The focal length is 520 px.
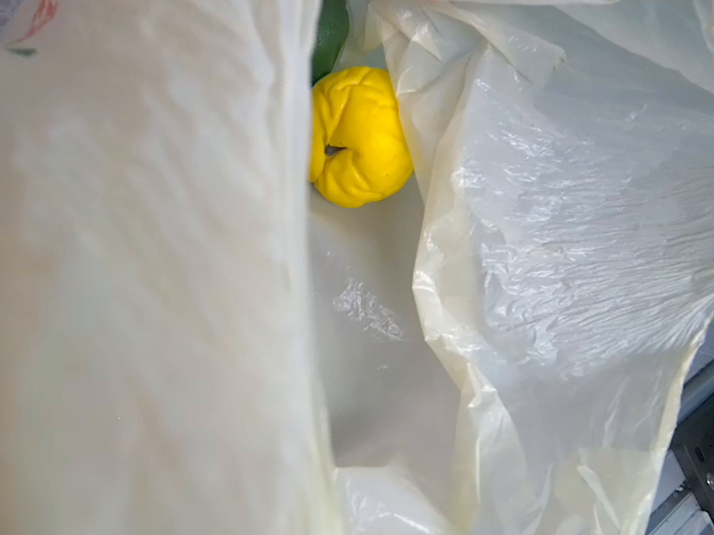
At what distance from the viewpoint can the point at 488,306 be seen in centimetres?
22.7

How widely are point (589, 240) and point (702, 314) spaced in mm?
49

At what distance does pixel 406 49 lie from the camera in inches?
9.65

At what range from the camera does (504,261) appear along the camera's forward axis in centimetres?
22.8

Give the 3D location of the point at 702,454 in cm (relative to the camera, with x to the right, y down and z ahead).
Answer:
(24.0, 12.3, 37.7)

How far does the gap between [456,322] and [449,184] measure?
5.5 centimetres

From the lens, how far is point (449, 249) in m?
0.23

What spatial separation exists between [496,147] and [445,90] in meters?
0.04

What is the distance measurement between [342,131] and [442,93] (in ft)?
0.17

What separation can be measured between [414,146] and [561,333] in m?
0.10

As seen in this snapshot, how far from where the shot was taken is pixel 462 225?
0.23m

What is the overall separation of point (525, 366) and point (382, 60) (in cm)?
16.6

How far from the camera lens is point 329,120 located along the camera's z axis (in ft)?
0.87

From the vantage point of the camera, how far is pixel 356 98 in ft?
0.85

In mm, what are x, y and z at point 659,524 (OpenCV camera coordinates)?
(199, 160, 353)

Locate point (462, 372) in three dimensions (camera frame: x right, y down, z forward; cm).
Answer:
(4.3, 4.1, 21.8)

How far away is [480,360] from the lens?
222 mm

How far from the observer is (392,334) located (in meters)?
0.31
